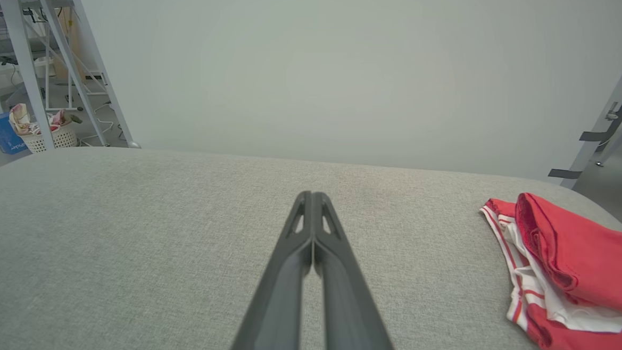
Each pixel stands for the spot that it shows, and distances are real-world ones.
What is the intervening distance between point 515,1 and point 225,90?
1.985 ft

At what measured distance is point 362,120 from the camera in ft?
1.985

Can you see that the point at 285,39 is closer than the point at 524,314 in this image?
No

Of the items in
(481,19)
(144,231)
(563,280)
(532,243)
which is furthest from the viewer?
(481,19)

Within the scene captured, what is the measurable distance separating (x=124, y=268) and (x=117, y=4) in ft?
2.164

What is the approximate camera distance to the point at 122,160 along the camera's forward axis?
0.456 metres

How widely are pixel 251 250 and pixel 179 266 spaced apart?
73 millimetres

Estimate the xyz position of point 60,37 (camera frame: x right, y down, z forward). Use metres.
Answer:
(-1.166, -0.644, 1.127)

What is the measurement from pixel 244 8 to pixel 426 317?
610mm

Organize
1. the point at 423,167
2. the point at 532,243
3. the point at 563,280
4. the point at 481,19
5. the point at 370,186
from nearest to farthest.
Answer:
the point at 563,280, the point at 532,243, the point at 370,186, the point at 481,19, the point at 423,167

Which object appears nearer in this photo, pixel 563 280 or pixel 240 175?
pixel 563 280

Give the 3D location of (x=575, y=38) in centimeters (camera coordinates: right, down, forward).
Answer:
(46.5, -24.1, 44.7)

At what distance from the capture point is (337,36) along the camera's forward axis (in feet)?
1.726

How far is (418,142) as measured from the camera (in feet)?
1.988

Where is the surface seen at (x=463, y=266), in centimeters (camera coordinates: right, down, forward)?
(15.2, 9.1, 26.3)

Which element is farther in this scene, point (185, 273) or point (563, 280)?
point (185, 273)

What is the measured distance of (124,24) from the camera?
2.002ft

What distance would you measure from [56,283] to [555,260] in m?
0.453

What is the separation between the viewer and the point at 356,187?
0.388 m

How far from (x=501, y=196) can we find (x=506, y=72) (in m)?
0.277

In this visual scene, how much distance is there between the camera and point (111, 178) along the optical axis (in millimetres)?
397

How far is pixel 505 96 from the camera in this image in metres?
0.520

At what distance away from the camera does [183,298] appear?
0.749 feet
